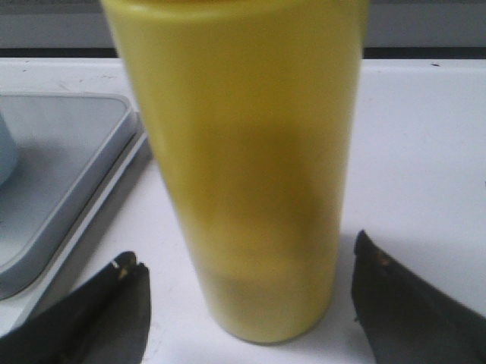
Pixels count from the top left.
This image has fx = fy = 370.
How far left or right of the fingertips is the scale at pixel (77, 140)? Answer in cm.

10.3 centimetres left.

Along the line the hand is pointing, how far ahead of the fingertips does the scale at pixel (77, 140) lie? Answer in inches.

About 4.8 inches.

